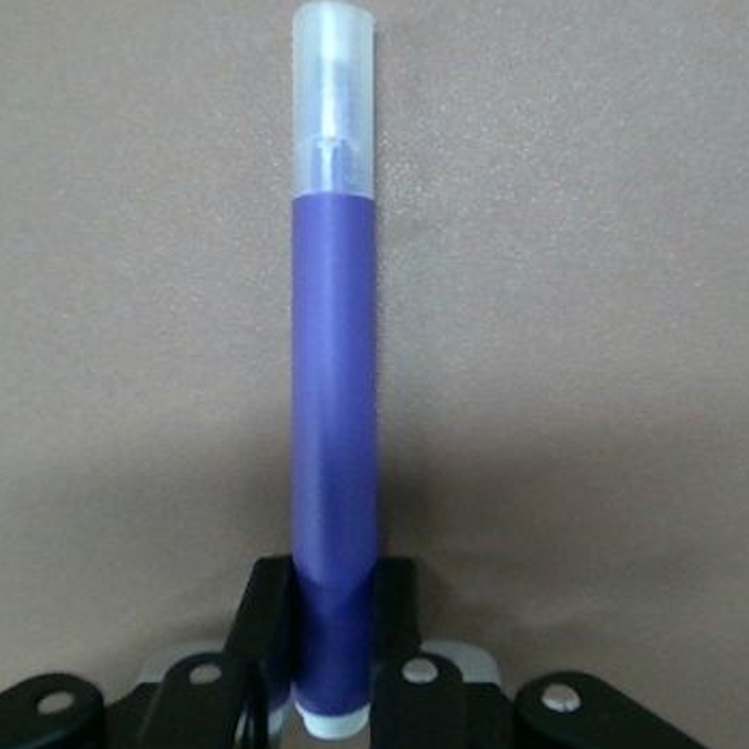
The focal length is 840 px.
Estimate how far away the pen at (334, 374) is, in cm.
14.3
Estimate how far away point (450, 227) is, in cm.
15.1
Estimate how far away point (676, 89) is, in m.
0.149
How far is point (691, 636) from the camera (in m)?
0.148
